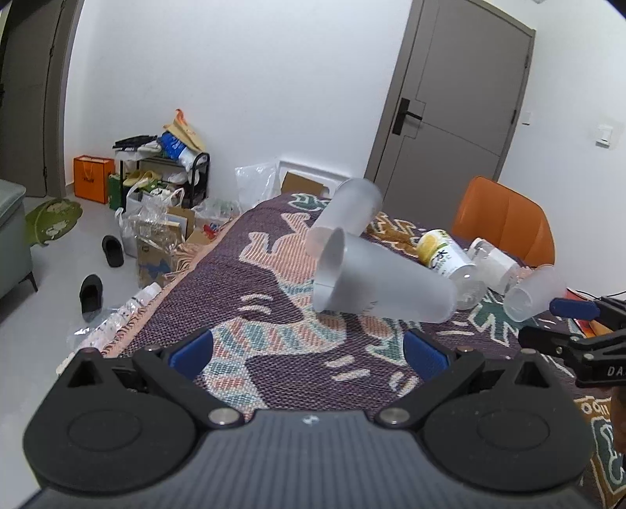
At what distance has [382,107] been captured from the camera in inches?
59.46

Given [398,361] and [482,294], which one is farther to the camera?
[482,294]

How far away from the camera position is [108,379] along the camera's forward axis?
65mm

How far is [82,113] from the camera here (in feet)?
5.216

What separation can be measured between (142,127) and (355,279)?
83.35 inches

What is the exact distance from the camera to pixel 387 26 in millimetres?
1246

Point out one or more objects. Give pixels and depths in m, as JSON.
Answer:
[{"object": "yellow-labelled bottle", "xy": [445, 259], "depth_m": 0.367}, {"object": "white-labelled bottle", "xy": [492, 266], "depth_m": 0.413}, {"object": "tall frosted cup", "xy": [383, 282], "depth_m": 0.263}, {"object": "orange chair", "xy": [504, 219], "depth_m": 0.838}]

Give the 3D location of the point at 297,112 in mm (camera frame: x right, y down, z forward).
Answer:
(-78, -902, 1579)

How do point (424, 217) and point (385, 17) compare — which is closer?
point (385, 17)

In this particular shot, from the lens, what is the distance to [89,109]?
1.578 metres

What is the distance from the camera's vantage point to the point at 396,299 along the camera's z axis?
0.895ft

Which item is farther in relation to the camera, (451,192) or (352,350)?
(451,192)

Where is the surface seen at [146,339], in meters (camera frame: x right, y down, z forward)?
(-0.135, 0.063, 0.208)

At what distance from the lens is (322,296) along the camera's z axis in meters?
0.306

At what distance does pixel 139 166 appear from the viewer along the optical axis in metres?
1.724

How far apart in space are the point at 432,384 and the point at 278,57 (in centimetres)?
185.6

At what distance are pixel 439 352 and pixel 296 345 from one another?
0.523 ft

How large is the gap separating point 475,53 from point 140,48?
87.61 inches
